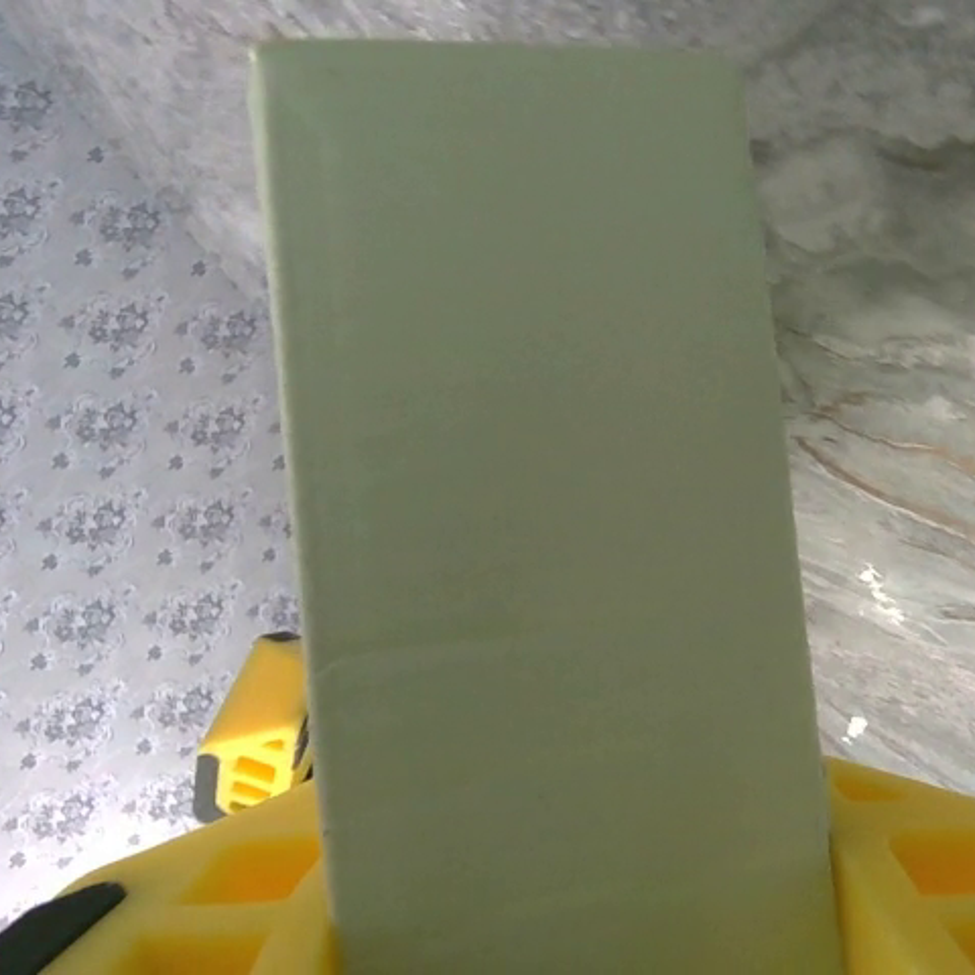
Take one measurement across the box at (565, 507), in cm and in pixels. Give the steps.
Real size: about 4.0 cm
Edges: (297, 534), (788, 486)
Size in the image = sqrt((788 - 297)^2 + (534 - 486)^2) = 493 px
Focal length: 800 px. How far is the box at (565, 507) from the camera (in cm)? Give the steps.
Depth = focal length * real size / size in the image = 800 * 4.0 / 493 = 6.5 cm
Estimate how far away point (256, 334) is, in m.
0.72
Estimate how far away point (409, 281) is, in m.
0.06
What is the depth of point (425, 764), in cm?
6.1
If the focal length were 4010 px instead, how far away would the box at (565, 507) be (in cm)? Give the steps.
Depth = focal length * real size / size in the image = 4010 * 4.0 / 493 = 32.5 cm
